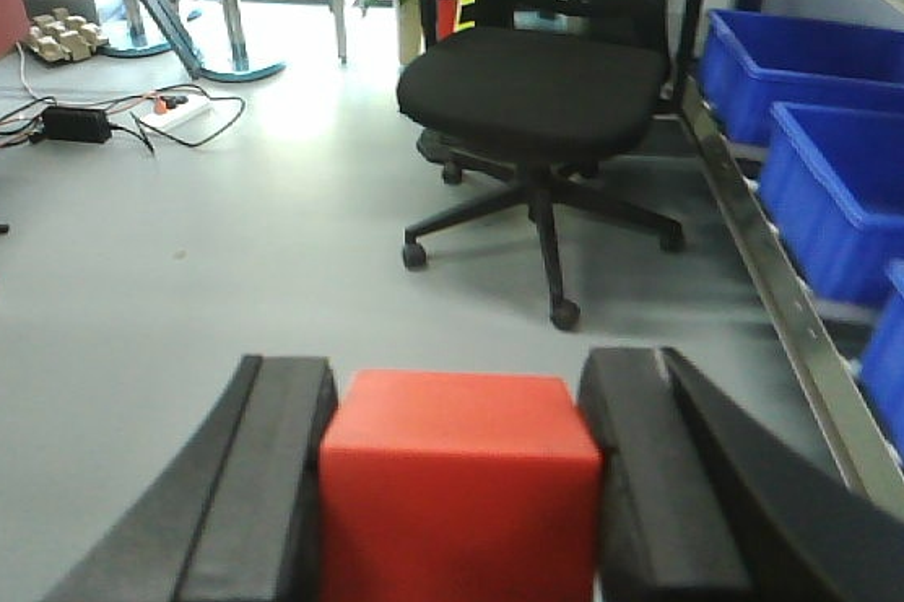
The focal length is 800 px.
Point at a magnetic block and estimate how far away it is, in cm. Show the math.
Position in the image: (460, 477)
Edge pixels: (321, 487), (599, 487)
Size in pixels = 599 - 321 = 278 px
Actual size ≈ 3.1 cm
Distance from the camera = focal length × actual size / size in pixels = 800 × 3.1 / 278 = 8.9 cm
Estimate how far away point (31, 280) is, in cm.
173.0
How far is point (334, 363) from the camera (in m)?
1.514
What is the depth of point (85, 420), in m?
1.400
